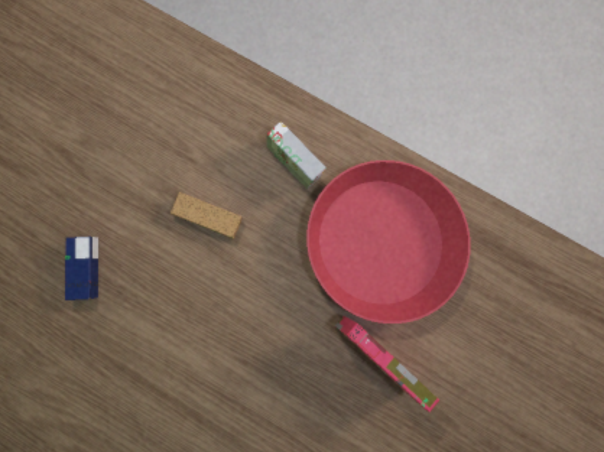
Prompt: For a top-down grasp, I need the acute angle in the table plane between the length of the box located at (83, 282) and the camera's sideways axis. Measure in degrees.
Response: 86 degrees

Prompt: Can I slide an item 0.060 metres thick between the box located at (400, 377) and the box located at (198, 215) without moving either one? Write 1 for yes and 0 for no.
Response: 1

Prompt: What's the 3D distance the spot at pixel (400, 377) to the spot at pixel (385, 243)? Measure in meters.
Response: 0.124 metres

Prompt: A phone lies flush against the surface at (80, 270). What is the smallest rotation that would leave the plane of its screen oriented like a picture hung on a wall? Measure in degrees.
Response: 90 degrees

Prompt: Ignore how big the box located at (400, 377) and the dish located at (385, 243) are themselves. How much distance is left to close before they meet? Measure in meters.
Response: 0.005 metres

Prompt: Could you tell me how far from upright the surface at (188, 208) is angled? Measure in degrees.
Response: 89 degrees

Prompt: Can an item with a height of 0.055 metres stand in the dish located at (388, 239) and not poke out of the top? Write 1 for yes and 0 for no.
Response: 0

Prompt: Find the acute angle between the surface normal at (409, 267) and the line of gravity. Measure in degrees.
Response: 0 degrees

